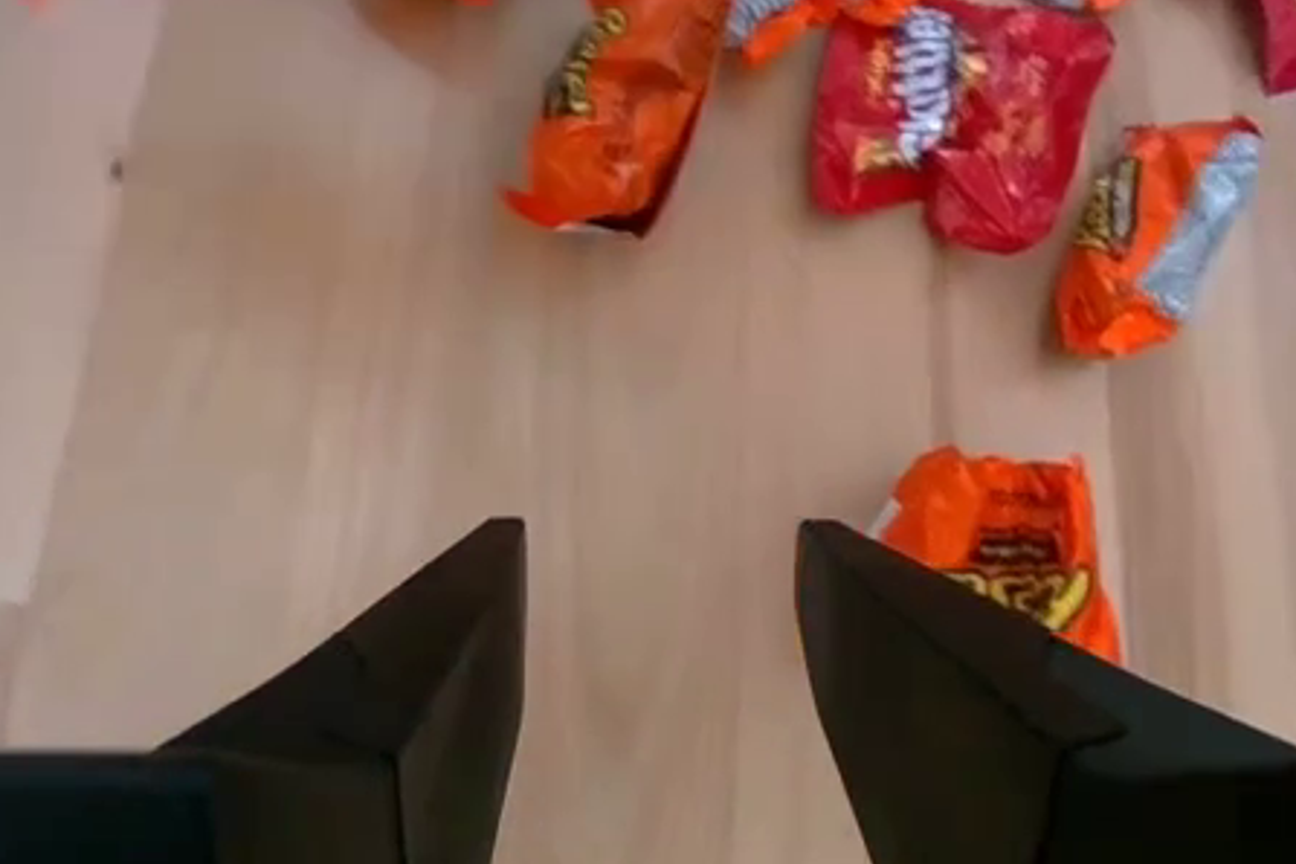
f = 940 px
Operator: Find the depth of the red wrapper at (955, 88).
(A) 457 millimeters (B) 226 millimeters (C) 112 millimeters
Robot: (B) 226 millimeters
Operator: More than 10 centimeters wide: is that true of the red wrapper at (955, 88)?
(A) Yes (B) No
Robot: (B) No
